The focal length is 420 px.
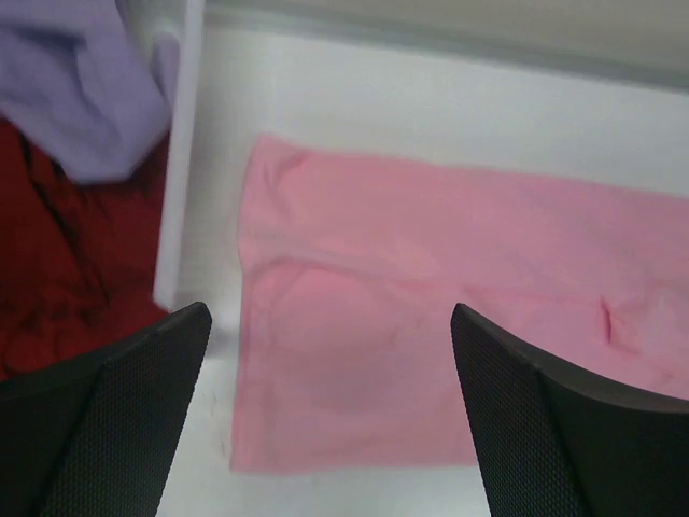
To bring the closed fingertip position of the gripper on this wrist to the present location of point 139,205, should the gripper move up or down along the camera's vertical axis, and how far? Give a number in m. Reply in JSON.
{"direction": "up", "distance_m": 0.059}

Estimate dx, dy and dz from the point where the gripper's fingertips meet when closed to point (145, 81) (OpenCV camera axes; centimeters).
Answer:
(-12.2, -13.4, 12.2)

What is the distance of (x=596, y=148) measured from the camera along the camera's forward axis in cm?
46.0

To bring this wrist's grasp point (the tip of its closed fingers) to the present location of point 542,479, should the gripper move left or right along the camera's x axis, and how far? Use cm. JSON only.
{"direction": "right", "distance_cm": 4.3}

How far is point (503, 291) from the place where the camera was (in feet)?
1.35

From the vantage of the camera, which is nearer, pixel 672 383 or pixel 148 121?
pixel 148 121

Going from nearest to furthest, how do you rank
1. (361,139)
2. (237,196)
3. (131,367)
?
1. (131,367)
2. (237,196)
3. (361,139)

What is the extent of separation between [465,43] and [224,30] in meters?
0.25

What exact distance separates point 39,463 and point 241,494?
32.0 centimetres

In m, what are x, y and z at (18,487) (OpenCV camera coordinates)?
(-0.051, 0.035, 0.066)

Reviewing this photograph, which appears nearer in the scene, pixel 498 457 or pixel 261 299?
pixel 498 457

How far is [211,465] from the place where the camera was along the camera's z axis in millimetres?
343

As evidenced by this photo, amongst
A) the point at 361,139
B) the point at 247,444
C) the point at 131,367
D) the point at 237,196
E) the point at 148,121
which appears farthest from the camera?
the point at 361,139

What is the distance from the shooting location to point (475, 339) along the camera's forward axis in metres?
0.12

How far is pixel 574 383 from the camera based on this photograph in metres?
0.08

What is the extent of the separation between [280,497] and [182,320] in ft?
0.94

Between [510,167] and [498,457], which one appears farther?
[510,167]

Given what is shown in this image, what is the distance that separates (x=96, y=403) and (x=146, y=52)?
0.28m

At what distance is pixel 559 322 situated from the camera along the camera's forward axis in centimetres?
41.7

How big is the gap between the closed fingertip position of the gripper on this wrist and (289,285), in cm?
23.0

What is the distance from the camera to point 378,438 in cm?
36.9

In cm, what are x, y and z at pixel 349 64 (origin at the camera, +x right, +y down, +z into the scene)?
(0.5, -19.7, 41.8)

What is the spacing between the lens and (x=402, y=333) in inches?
15.25

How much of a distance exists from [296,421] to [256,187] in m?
0.21

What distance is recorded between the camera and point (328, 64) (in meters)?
0.41

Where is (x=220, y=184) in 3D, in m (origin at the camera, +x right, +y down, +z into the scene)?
(-0.111, -0.069, 0.377)

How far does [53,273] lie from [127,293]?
0.167 ft
